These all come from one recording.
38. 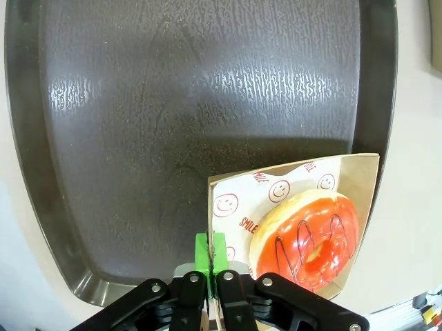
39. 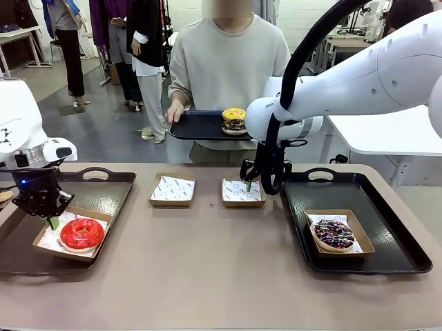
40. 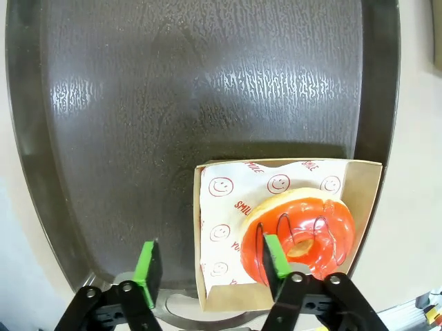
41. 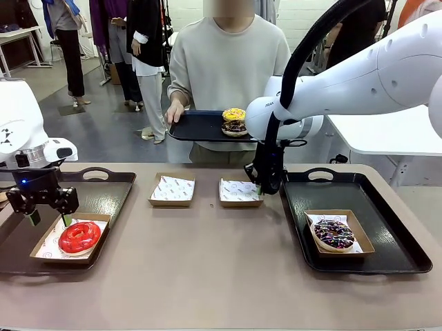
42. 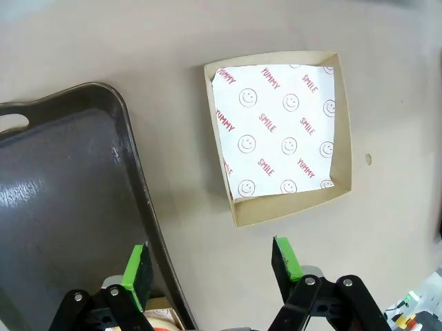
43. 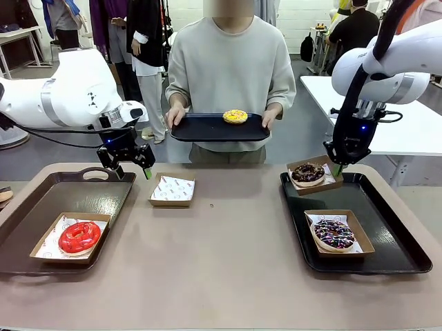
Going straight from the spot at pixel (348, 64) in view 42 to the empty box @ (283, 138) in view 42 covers 4.8 in.
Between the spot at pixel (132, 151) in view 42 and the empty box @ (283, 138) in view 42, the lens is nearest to the spot at pixel (132, 151) in view 42.
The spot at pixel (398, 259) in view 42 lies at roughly 13.5 in from the camera.
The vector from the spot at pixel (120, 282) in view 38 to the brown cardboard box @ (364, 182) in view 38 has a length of 10.1 in.
